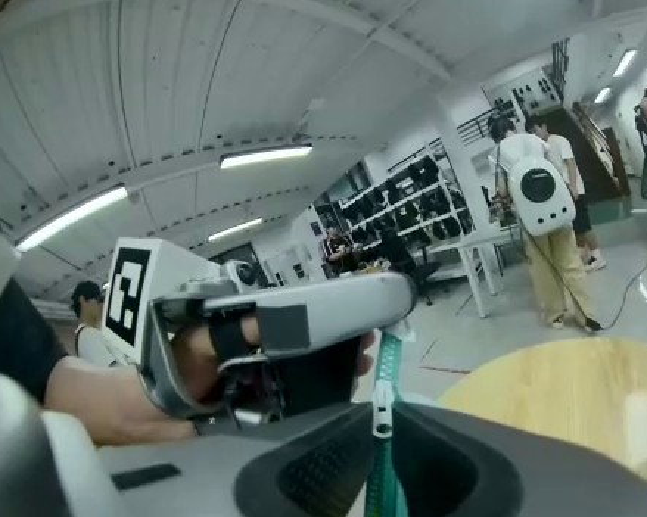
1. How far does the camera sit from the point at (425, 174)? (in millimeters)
Approximately 2615 millimeters.
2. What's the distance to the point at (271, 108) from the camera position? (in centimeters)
Approximately 244.4 centimeters.
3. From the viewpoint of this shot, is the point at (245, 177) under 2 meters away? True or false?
False.
